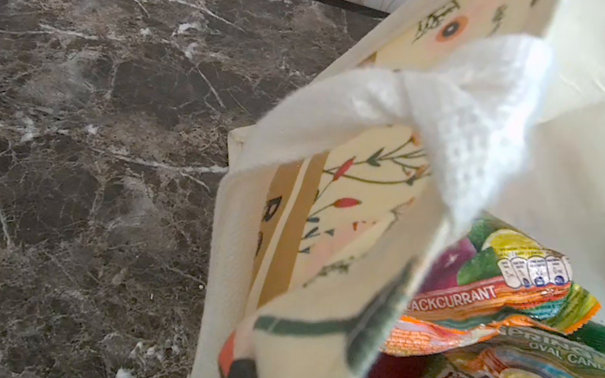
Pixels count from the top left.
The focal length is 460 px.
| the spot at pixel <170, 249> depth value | 13 in |
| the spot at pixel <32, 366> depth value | 11 in |
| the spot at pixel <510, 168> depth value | 3 in |
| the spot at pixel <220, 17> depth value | 17 in |
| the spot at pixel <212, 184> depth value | 14 in |
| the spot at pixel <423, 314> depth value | 9 in |
